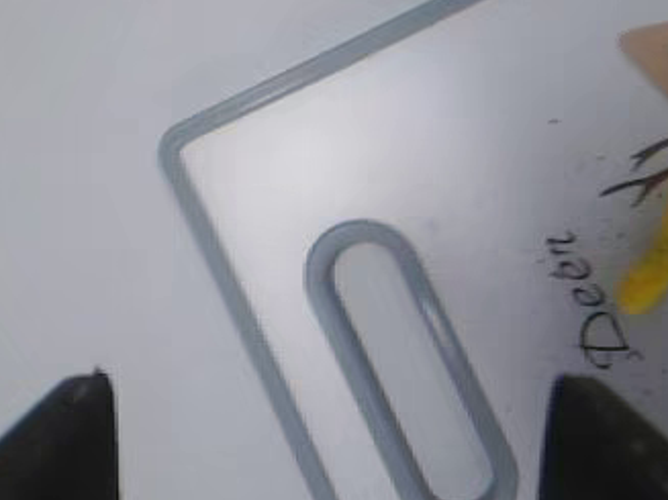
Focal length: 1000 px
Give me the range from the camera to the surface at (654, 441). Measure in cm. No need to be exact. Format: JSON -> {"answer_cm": 10}
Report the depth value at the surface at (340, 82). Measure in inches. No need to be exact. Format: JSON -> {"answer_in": 13}
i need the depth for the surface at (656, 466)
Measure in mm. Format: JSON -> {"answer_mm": 97}
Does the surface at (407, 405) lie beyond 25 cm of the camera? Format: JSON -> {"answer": true}
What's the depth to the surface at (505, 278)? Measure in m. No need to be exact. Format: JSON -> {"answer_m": 0.34}
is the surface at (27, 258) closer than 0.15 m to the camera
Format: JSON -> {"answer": false}
